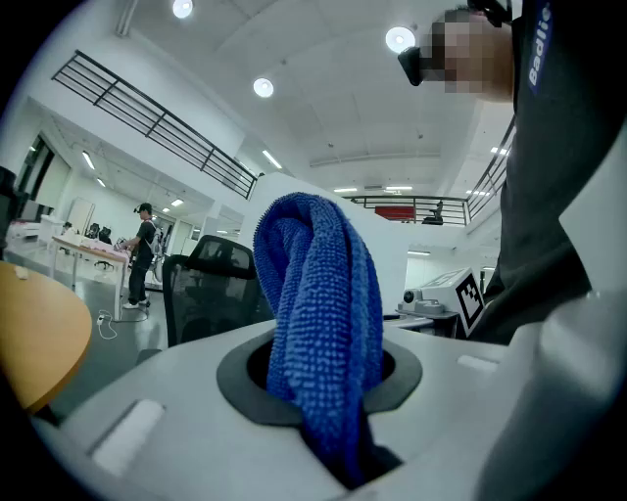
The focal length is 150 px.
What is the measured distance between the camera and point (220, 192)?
323.2cm

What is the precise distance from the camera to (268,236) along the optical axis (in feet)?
0.336

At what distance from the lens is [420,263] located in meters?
4.002

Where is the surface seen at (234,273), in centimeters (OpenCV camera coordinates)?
(-41.3, 14.3, 70.3)

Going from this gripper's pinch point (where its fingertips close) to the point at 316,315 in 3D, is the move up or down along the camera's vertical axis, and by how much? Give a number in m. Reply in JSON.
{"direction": "up", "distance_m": 0.024}

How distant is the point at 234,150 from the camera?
350.7cm

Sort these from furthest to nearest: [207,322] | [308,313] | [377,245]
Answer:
[377,245], [207,322], [308,313]

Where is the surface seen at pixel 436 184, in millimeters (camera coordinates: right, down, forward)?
(4748, -2403, 4520)

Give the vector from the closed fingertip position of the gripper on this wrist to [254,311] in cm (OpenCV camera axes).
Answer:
(-34.6, 31.8, 64.7)

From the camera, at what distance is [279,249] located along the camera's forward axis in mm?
100

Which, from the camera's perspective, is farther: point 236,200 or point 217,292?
point 236,200

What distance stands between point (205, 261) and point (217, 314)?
0.259 m

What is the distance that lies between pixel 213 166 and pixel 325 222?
439.0 cm

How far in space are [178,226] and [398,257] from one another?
7.247 meters

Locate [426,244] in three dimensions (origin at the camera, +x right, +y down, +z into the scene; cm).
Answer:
(289.4, -4.8, 326.7)

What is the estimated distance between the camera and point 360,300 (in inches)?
2.46

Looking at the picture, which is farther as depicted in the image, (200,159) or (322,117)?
(322,117)

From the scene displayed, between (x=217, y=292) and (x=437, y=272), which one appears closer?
(x=217, y=292)

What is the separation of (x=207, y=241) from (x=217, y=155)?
12.995 feet

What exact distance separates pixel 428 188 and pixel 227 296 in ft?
24.029

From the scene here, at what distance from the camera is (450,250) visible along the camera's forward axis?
11.984ft

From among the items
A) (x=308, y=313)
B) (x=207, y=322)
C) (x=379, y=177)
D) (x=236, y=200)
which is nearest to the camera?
(x=308, y=313)

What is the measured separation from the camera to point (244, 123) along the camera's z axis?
132.13 inches

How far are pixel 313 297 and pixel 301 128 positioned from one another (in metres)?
5.781

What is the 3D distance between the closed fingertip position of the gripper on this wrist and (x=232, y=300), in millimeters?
743

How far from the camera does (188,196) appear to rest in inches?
117.98

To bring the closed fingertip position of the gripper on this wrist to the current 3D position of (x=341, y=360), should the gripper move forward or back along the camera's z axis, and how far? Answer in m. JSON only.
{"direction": "back", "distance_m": 0.057}
